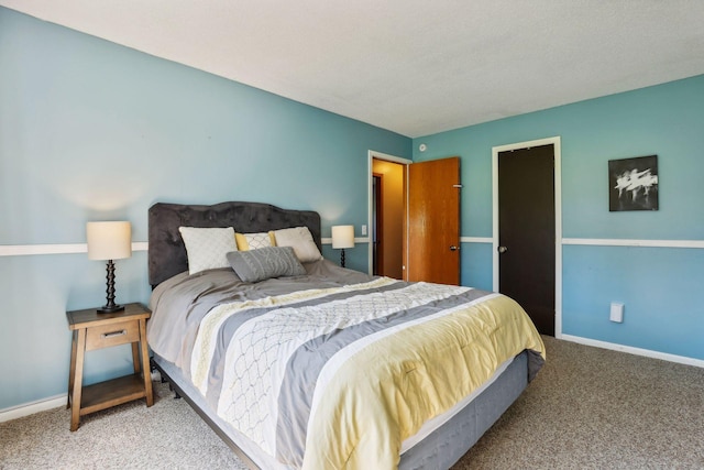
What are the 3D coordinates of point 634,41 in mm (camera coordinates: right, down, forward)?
(1986, -1363, 2391)

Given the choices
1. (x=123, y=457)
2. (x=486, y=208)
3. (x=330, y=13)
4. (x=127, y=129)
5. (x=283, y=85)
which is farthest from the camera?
(x=486, y=208)

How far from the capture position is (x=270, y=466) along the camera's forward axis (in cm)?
138

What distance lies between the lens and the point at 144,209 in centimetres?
258

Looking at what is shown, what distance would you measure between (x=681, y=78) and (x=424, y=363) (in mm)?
3630

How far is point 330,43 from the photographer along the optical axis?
2.42 metres

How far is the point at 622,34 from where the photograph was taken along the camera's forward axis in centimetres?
231

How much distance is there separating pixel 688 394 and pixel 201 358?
326 centimetres

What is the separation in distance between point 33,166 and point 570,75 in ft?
13.4

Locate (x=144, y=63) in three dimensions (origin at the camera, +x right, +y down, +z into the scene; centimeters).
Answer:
(-157, -130, 257)

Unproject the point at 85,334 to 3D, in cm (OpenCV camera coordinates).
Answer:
(-158, 59, 201)

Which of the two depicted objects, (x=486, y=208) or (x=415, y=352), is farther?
(x=486, y=208)

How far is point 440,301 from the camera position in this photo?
2.01 metres

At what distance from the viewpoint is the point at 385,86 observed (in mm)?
3174

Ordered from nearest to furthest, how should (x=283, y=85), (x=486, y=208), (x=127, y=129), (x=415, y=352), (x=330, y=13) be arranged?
(x=415, y=352) → (x=330, y=13) → (x=127, y=129) → (x=283, y=85) → (x=486, y=208)

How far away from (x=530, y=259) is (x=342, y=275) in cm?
236

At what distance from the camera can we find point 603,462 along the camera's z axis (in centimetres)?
170

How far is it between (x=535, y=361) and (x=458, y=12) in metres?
2.27

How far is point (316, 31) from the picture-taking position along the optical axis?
2.27 meters

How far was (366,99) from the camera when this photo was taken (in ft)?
11.5

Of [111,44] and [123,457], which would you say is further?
[111,44]

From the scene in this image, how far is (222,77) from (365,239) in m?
2.37

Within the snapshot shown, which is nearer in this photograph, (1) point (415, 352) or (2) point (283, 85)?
(1) point (415, 352)
